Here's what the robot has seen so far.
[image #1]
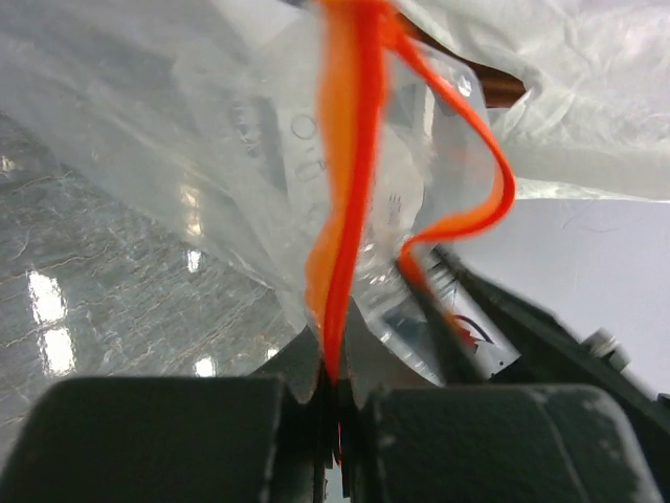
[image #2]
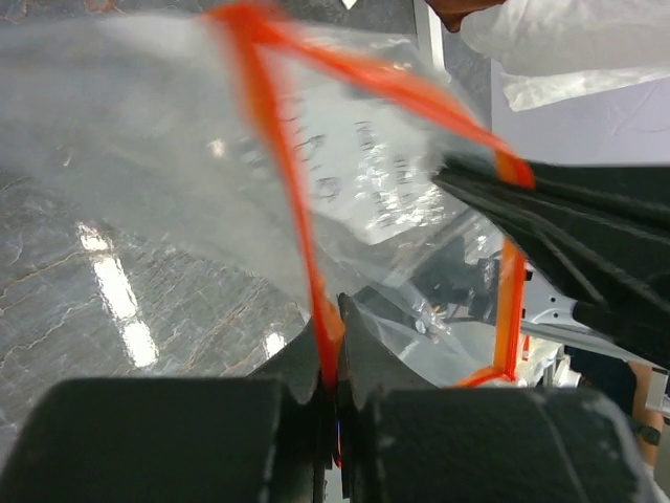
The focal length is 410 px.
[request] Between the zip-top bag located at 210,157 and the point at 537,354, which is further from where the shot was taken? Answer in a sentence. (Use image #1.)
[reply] Of the point at 537,354 and the zip-top bag located at 210,157, the more distant from the viewpoint is the zip-top bag located at 210,157.
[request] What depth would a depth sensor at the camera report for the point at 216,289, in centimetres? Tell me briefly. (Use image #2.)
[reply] The scene depth at the point at 216,289 is 33.5 centimeters.
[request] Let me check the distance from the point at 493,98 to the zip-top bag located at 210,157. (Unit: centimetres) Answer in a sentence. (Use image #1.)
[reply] Measured point to point, the point at 493,98 and the zip-top bag located at 210,157 are 28.3 centimeters apart.
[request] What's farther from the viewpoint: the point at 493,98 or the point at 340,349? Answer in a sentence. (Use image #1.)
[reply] Between the point at 493,98 and the point at 340,349, the more distant from the lens is the point at 493,98.
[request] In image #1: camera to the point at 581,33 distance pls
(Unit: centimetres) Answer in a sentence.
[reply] As far as I can tell, the point at 581,33 is 28.5 centimeters from the camera.
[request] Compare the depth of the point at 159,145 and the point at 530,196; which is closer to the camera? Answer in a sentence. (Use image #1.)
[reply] Of the point at 530,196 and the point at 159,145, the one nearer the lens is the point at 159,145.
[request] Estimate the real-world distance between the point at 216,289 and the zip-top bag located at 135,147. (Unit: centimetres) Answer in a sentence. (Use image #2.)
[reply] As the crow flies, the point at 216,289 to the zip-top bag located at 135,147 is 12.4 centimeters.
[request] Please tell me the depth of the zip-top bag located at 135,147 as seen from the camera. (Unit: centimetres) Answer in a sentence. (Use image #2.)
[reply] In camera coordinates, the zip-top bag located at 135,147 has a depth of 27.0 centimeters.
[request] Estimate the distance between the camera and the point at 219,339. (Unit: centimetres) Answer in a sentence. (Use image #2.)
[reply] The camera sees the point at 219,339 at a depth of 34.4 centimeters.
